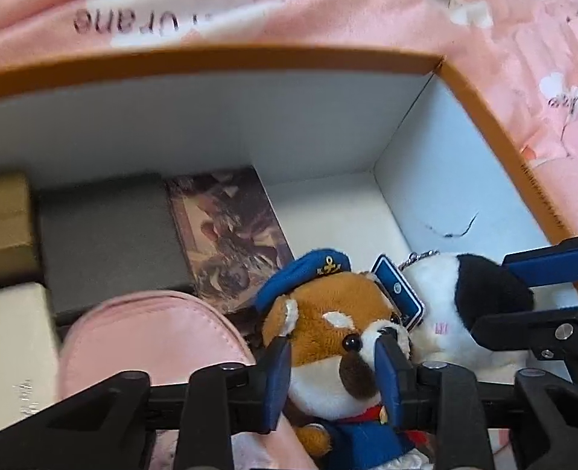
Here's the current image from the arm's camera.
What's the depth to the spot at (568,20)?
About 74.1 centimeters from the camera.
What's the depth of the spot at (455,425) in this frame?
Close to 7.3 centimeters.
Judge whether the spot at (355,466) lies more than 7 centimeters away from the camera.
yes
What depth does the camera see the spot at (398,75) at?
Close to 24.5 centimeters.
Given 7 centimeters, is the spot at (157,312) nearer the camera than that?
no
